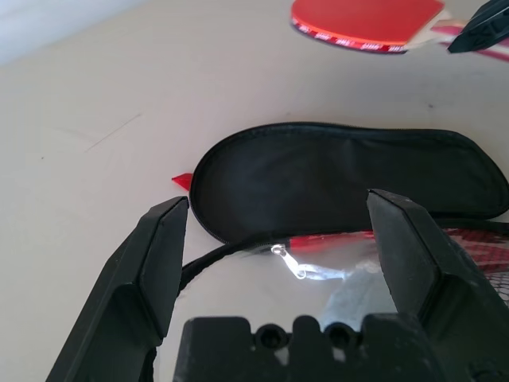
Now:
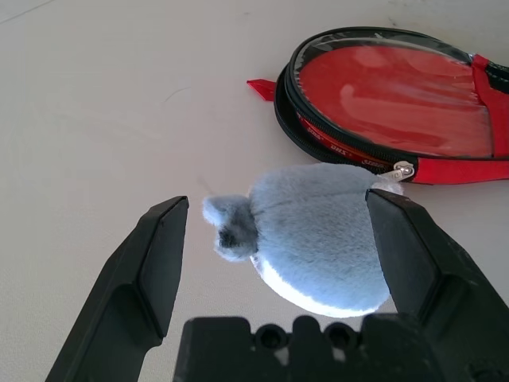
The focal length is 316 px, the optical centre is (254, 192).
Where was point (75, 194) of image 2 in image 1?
hidden
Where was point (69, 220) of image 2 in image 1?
hidden
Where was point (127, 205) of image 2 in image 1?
[183, 296]
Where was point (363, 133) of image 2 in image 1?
hidden
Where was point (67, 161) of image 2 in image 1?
hidden
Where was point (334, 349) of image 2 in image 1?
on the gripper
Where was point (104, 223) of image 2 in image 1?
hidden
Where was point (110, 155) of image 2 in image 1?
hidden
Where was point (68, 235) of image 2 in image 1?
hidden
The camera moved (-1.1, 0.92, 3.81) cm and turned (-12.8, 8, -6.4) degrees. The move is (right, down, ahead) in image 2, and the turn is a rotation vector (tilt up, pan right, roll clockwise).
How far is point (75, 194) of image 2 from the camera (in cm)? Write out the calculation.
In image 1: hidden, so can't triangulate
Estimated depth ≈ 22.0 cm
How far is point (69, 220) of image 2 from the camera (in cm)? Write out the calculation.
In image 1: hidden, so can't triangulate
Estimated depth ≈ 20.8 cm
